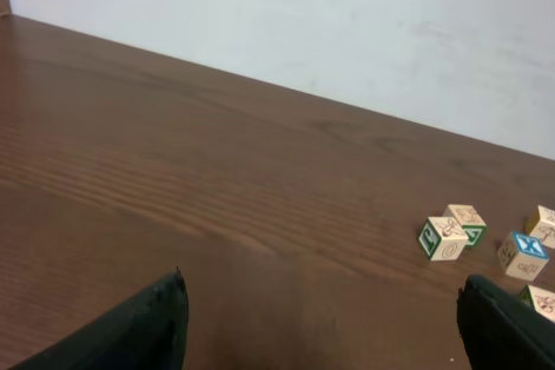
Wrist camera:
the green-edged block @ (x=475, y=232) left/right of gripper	Right
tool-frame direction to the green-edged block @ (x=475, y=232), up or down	Down
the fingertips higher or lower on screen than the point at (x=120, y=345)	Higher
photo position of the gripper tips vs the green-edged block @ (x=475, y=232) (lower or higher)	Lower
